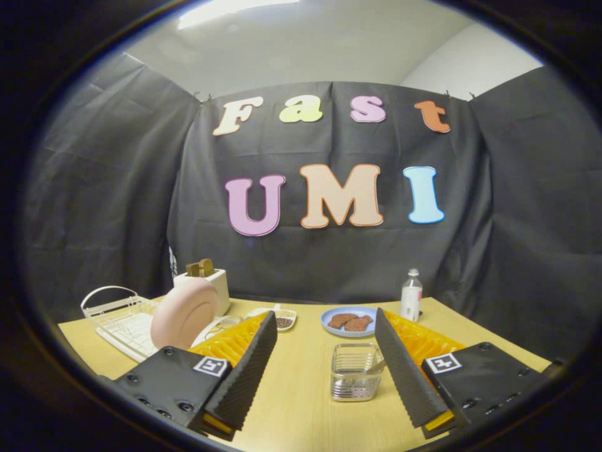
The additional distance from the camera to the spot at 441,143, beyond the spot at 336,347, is 51cm.
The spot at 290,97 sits 99cm from the camera.
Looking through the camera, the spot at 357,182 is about 87cm away.
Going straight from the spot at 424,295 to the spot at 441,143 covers 87cm.
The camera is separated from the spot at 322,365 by 34cm.
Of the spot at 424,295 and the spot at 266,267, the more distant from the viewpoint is the spot at 266,267.
